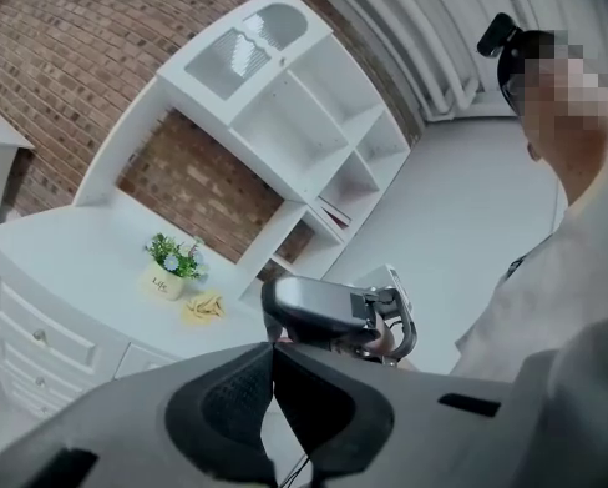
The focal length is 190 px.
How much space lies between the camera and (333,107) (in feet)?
3.039

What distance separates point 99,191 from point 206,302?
2.036 ft

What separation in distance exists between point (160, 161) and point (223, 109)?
0.447 meters

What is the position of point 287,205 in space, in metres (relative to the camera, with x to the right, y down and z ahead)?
(-0.077, -0.185, 0.885)

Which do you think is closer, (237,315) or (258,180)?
(237,315)

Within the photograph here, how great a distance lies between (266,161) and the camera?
2.041ft

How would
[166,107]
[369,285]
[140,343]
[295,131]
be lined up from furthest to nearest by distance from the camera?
1. [295,131]
2. [166,107]
3. [140,343]
4. [369,285]

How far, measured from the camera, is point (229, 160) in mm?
828

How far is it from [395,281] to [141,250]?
75.9 centimetres

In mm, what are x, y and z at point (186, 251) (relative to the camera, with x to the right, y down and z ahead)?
(-297, 18, 419)

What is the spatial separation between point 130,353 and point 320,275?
77.6cm

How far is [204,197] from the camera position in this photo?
821 millimetres

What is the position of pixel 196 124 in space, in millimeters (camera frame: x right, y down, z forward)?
(-478, -568, 700)

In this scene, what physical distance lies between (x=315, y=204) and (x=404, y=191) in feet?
2.474

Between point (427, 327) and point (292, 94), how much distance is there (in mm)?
1089

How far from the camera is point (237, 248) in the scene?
975 mm

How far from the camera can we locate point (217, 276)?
85.6 cm

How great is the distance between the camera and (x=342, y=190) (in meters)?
1.107

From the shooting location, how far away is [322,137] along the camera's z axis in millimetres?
835

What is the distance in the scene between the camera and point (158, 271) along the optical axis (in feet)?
1.286

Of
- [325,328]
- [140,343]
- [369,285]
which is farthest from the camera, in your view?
[140,343]

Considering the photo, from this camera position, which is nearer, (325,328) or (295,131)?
(325,328)
